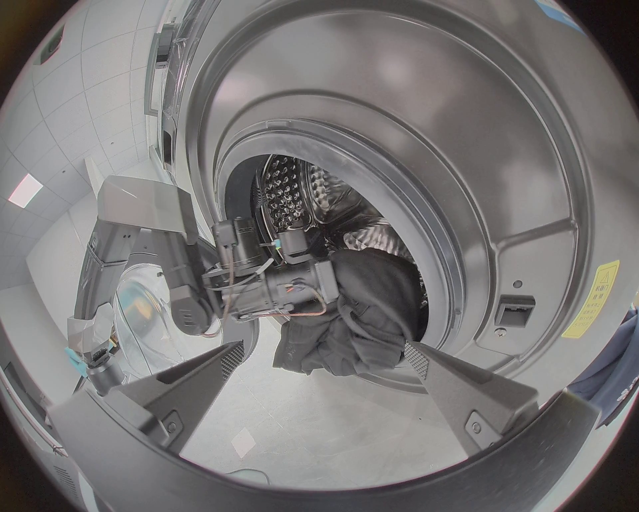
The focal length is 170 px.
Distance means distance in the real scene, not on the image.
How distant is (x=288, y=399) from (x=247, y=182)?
0.658m

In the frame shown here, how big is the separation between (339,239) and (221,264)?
40.8 cm

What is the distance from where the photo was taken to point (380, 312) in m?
0.162

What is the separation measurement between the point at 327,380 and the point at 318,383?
3.5cm

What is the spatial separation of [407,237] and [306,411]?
619 millimetres

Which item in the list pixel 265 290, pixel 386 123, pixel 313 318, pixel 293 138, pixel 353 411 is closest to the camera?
pixel 386 123

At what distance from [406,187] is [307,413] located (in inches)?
25.23

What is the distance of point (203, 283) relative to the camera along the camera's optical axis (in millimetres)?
181

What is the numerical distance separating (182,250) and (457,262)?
0.249m

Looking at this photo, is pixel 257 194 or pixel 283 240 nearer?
pixel 283 240

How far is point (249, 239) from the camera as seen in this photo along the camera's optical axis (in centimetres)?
18.7

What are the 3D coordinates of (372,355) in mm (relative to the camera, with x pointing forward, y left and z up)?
(157, -53, -101)

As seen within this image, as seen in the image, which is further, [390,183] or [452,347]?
[452,347]

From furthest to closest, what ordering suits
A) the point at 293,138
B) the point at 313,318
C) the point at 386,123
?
1. the point at 313,318
2. the point at 293,138
3. the point at 386,123

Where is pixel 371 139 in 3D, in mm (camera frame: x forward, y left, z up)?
(69, -24, 54)

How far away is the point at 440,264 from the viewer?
8.0cm

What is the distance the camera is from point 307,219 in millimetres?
545

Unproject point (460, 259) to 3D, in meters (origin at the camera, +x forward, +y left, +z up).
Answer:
(0.073, -0.072, -0.002)

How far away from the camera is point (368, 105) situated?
0.061 meters

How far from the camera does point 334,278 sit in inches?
7.44

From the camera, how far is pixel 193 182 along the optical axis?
0.227 metres

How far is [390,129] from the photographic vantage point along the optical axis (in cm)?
6.3
